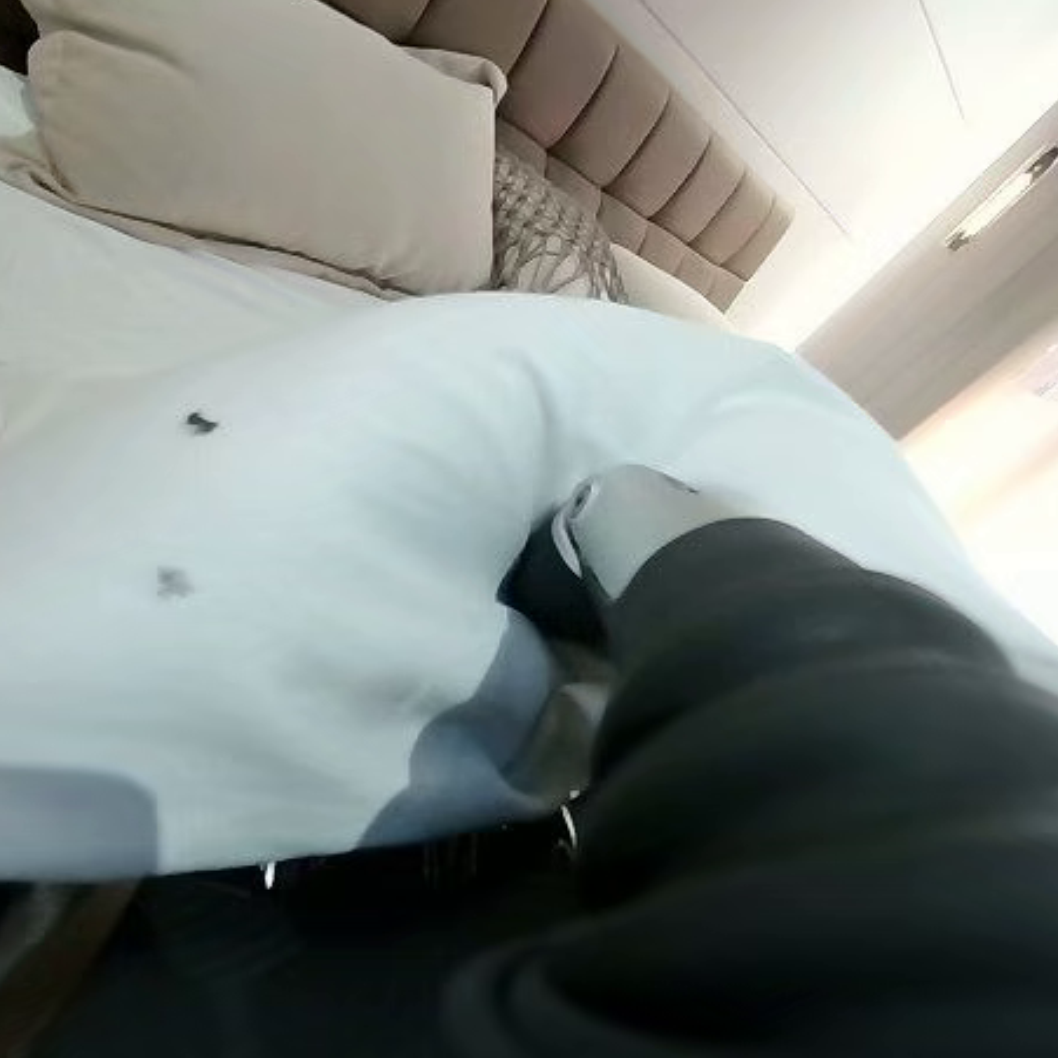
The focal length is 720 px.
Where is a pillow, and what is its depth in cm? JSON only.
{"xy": [209, 102], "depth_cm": 72.4}
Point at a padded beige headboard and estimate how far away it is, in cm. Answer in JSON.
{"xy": [589, 109], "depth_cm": 132.1}
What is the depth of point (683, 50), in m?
1.470
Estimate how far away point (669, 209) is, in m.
1.624
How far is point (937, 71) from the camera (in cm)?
169.3
